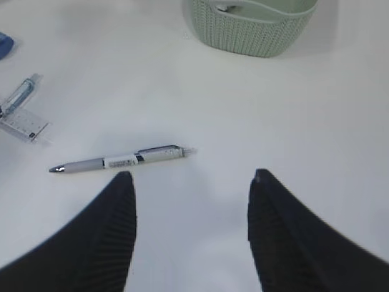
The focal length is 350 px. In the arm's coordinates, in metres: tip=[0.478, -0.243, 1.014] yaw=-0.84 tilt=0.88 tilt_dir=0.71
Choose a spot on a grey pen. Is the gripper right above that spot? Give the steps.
Grey pen: pixel (121, 160)
Spot straight below the gripper: (182, 243)
Error right in the picture ~ -0.062 m
Error up in the picture ~ 0.081 m
Picture right, in the arm's axes = (cos(yaw), sin(yaw)) = (cos(-0.84), sin(-0.84)) = (0.667, -0.745)
Picture up, in the arm's axes = (-sin(yaw), cos(yaw)) = (0.745, 0.667)
Move = error right * picture right + error up * picture up = -0.062 * (0.667, -0.745) + 0.081 * (0.745, 0.667) = (0.019, 0.100) m
New position = tip + move = (0.478, -0.243) + (0.019, 0.100) = (0.497, -0.143) m
Distance to move = sqrt(0.019**2 + 0.100**2) = 0.102 m
Lined up (within 0.02 m)? 0.102 >= 0.02, so no
